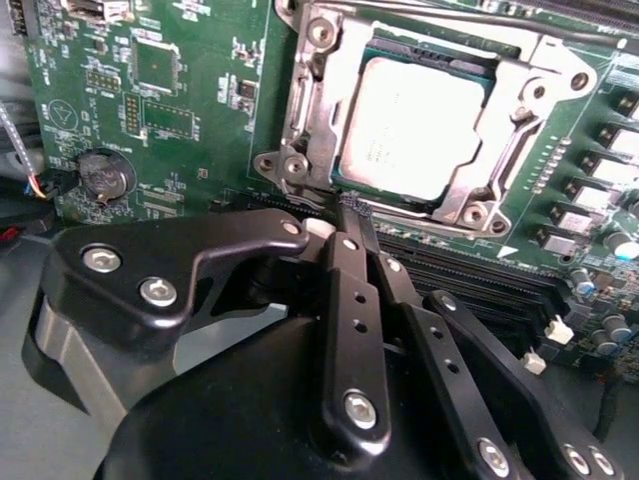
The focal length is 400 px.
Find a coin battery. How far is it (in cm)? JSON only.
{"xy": [105, 176], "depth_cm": 16.3}
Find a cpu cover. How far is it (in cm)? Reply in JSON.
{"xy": [487, 134], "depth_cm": 13.0}
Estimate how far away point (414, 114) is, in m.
0.129
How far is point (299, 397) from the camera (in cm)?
7.0
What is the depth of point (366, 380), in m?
0.070
